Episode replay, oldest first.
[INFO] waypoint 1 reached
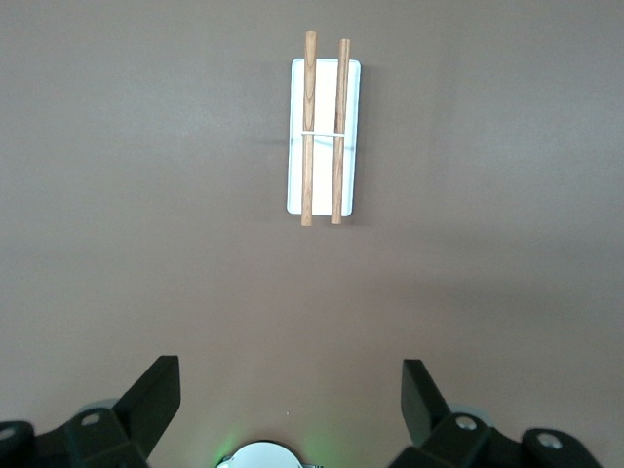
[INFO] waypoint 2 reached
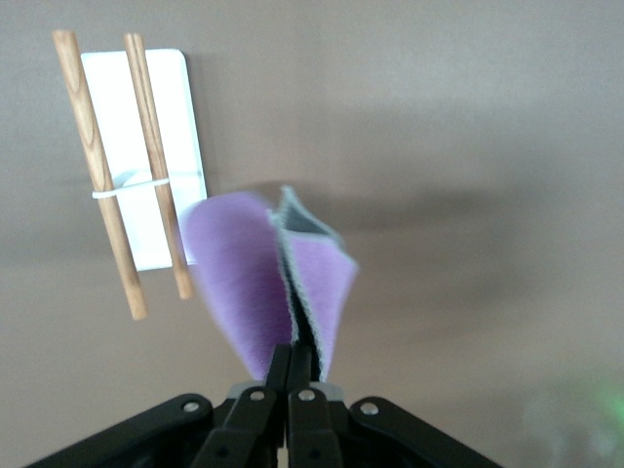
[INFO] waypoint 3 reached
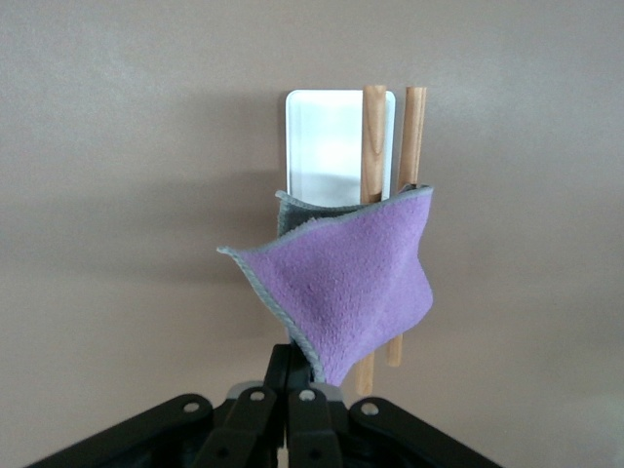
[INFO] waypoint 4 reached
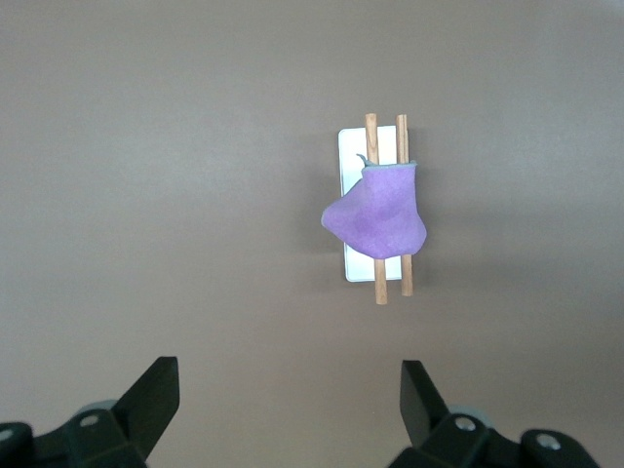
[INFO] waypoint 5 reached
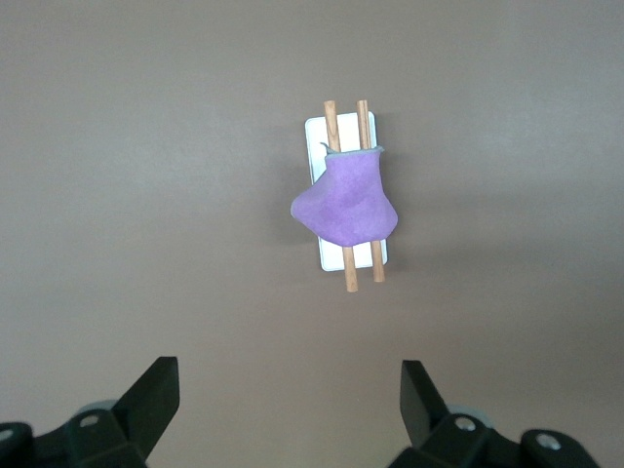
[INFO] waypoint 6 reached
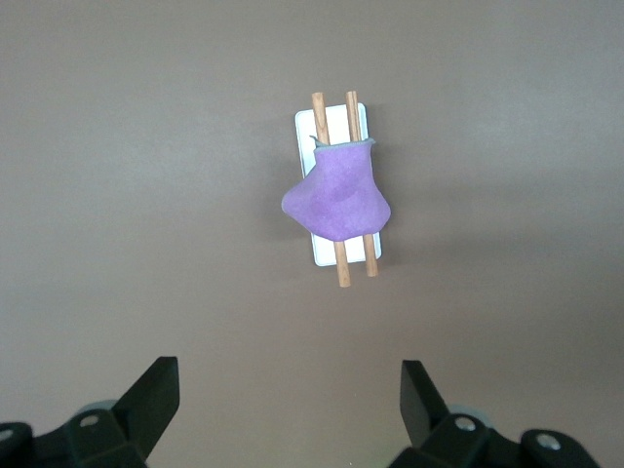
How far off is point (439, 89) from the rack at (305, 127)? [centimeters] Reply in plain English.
20.8 cm
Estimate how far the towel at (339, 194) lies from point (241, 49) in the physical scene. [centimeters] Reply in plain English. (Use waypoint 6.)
Just about 28.9 cm.
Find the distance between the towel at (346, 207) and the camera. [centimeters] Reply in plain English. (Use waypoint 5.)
The camera is 46.6 cm from the towel at (346, 207).
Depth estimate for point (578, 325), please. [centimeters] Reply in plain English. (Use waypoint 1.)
It's 63.8 cm away.
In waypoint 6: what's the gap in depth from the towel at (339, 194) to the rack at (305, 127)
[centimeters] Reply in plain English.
by 11.5 cm
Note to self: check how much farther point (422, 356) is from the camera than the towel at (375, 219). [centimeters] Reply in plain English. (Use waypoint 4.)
Point (422, 356) sits 16.8 cm further back.
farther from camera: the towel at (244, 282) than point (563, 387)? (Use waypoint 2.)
No.
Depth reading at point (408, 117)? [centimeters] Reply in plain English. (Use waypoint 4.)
Close to 58.4 cm.
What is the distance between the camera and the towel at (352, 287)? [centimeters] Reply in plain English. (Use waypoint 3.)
It's roughly 16.5 cm from the lens.
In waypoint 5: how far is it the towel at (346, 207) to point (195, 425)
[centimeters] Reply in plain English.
Roughly 49.5 cm.
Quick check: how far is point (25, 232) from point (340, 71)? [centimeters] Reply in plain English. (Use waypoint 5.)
Roughly 57.8 cm in a straight line.
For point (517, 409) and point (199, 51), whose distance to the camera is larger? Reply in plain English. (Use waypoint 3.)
Point (517, 409) sits farther back.
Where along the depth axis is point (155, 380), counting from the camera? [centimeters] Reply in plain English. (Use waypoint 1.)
12.9 cm or so.
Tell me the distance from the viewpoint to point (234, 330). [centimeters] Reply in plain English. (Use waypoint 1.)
Its depth is about 67.2 cm.
